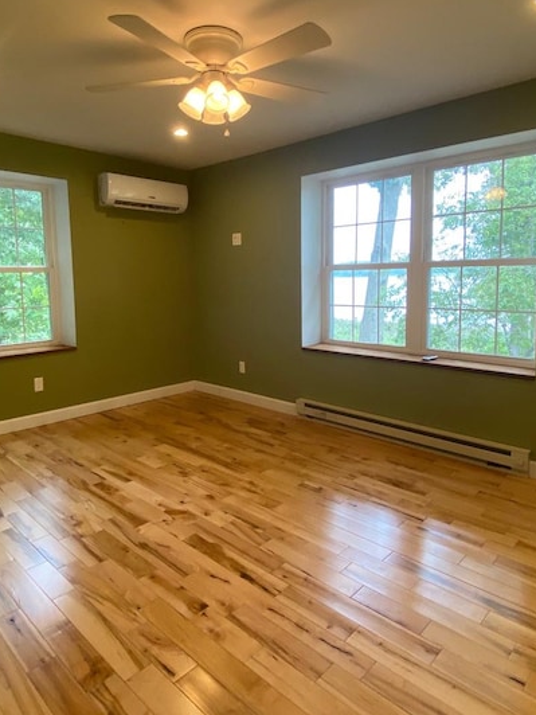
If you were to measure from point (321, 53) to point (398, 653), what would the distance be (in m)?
2.62

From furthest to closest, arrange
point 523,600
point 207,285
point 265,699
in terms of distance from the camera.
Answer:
point 207,285, point 523,600, point 265,699

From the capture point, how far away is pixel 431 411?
3368mm

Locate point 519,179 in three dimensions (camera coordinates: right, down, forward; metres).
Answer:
(1.64, -1.19, 2.98)

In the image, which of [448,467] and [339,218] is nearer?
[448,467]

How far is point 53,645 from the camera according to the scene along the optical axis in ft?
5.39

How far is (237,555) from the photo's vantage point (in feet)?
7.09

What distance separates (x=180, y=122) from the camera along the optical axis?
3208 millimetres

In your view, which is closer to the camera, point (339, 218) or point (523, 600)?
point (523, 600)

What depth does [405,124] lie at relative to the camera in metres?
3.18

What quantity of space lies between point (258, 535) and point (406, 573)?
69cm

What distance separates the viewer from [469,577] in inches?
80.1

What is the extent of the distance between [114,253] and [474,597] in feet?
12.5

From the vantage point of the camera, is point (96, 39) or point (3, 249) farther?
point (3, 249)

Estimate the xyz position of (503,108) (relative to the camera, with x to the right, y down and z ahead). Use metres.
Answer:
(1.45, -1.55, 2.76)

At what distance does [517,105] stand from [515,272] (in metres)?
1.03

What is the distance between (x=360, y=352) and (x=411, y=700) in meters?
2.61

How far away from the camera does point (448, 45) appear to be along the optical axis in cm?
221

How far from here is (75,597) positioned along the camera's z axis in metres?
1.87

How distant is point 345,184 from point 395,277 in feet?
3.11

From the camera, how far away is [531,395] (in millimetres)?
2929

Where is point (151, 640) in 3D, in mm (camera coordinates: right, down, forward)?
(-414, 975, 1679)

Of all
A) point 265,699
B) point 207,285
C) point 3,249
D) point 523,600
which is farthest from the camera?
point 207,285
